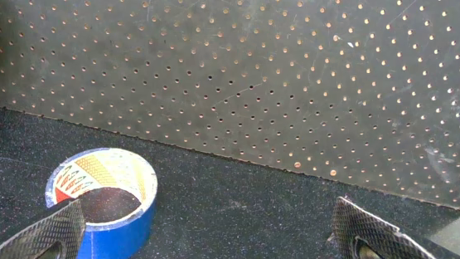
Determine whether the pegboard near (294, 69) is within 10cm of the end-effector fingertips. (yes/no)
No
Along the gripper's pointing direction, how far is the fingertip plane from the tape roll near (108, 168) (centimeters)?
Close to 12.7cm.
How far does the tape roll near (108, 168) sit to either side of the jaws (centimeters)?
About 11.3cm to the left.
